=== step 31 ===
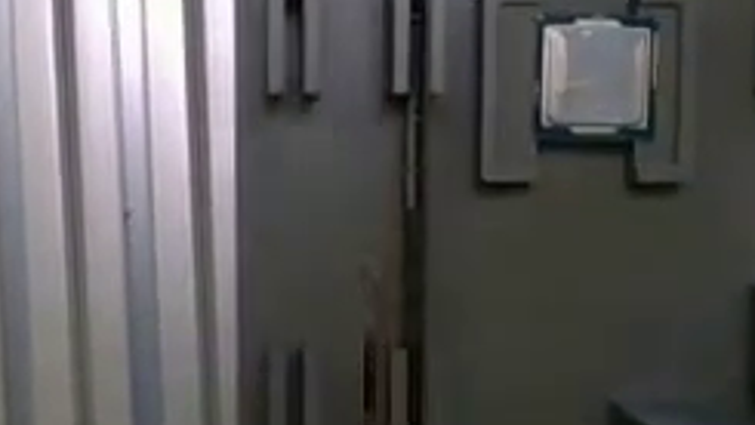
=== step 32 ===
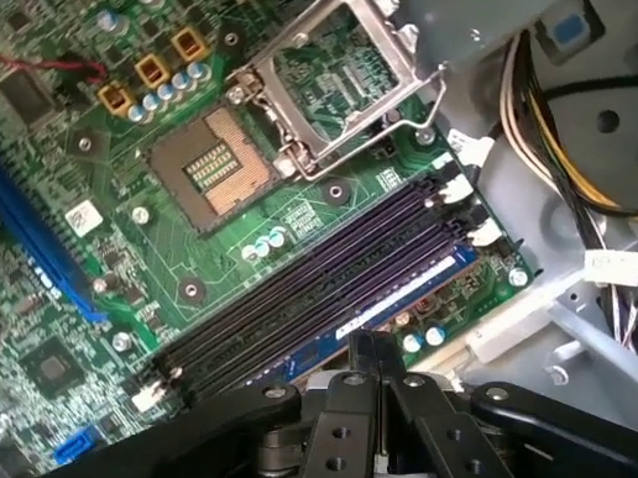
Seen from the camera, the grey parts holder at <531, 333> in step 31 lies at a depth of 37.6 centimeters.
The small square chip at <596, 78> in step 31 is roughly 3.3 centimeters across.
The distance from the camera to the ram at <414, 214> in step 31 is 36.8 centimeters.
